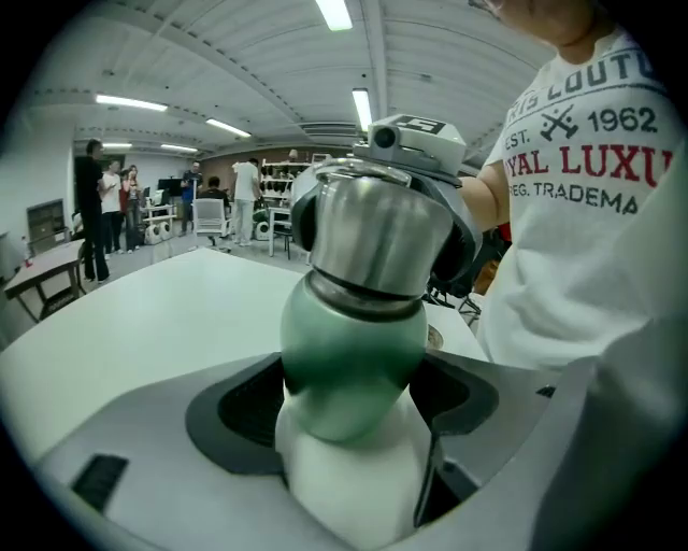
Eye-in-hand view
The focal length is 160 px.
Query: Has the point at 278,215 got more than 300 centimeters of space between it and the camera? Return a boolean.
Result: false
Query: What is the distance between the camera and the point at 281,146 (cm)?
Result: 358.6 centimeters from the camera.
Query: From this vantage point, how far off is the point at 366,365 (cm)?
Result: The depth is 7.0 centimeters.
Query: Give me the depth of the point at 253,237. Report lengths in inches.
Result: That's 131.5 inches.
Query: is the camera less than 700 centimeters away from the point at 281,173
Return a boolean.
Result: true
